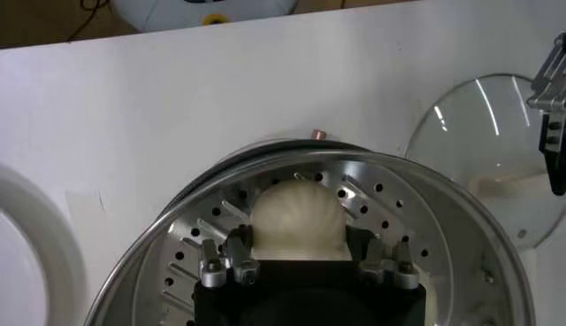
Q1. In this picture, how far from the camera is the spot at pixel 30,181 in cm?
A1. 34.0 cm

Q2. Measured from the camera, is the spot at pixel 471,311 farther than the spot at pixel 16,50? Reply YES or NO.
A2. NO

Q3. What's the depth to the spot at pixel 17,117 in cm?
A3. 33.0 cm

